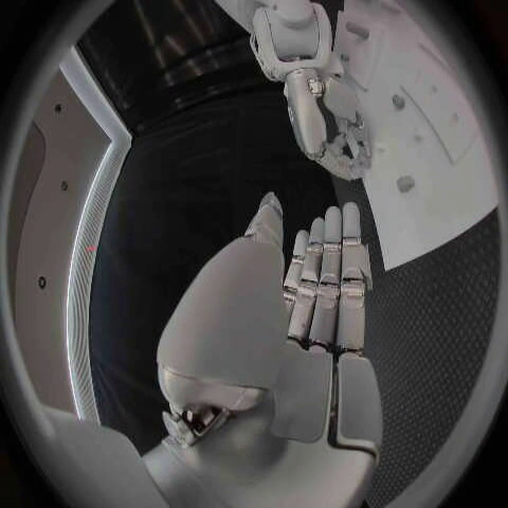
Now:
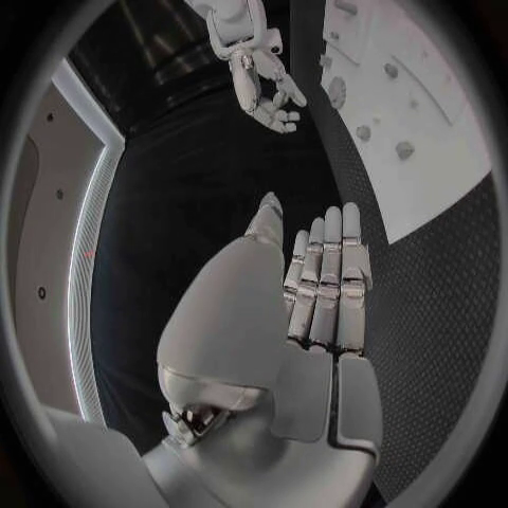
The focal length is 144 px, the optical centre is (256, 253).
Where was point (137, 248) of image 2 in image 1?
[139, 247]
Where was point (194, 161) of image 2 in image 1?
[199, 166]
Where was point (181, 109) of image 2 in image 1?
[188, 112]
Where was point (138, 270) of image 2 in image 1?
[139, 269]
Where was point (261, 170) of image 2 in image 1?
[265, 181]
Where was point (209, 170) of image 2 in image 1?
[213, 177]
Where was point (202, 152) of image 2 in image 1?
[208, 158]
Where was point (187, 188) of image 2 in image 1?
[192, 193]
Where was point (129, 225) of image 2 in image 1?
[132, 224]
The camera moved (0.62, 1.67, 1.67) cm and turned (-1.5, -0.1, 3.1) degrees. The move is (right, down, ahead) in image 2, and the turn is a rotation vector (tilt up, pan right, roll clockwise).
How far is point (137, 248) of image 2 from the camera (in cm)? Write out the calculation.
Same point in image 1: (139, 247)
Lens distortion: too large to triangulate
Depth: about 72.3 cm
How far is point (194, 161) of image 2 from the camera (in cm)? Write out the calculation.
Same point in image 1: (199, 166)
Lens distortion: too large to triangulate
Depth: about 81.6 cm
